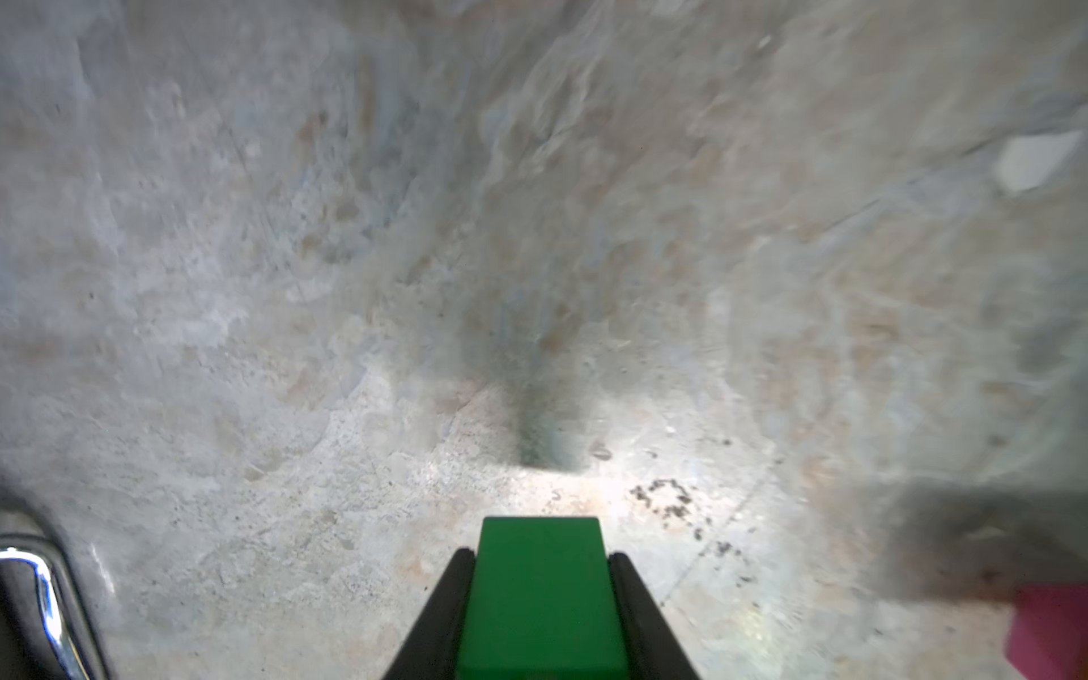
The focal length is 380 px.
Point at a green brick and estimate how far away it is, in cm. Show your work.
Position in the image: (542, 619)
Edges: (469, 598), (613, 598)
Apparent size = 613 - 469 = 144 px
True size ≈ 2.9 cm
Depth = focal length · true size / apparent size = 380 · 2.9 / 144 = 7.7 cm
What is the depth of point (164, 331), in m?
0.146
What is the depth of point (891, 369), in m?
0.123
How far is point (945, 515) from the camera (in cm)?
13.2
